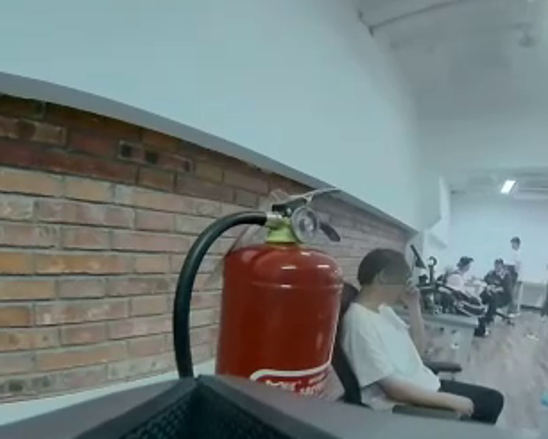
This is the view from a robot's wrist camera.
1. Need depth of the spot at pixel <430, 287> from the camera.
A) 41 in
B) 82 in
B)
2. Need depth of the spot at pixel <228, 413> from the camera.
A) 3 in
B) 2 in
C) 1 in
A)
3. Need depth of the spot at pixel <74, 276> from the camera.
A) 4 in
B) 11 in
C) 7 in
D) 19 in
D)
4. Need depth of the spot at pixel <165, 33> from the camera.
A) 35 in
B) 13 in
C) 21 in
C)
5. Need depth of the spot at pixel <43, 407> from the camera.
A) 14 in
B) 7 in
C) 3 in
A)
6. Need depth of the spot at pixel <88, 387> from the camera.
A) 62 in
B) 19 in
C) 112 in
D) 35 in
B)
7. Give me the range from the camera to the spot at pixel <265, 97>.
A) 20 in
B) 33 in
B)
